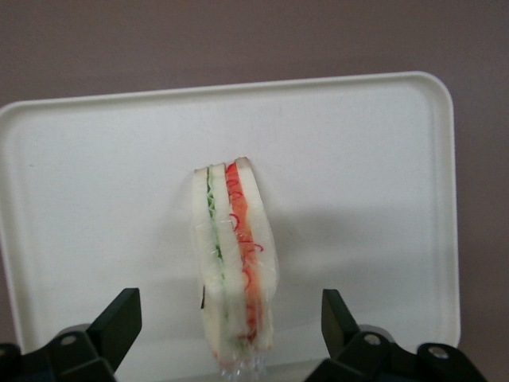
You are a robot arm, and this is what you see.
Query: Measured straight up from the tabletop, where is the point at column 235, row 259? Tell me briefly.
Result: Relative to the tabletop, the height of the point at column 235, row 259 is 3.2 inches.
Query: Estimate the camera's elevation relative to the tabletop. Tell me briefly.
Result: The lens's height over the tabletop is 10.4 inches.
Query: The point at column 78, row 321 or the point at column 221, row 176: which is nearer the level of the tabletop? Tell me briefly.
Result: The one that's lower is the point at column 78, row 321.
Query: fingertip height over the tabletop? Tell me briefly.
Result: The tool tip's height over the tabletop is 4.1 inches.
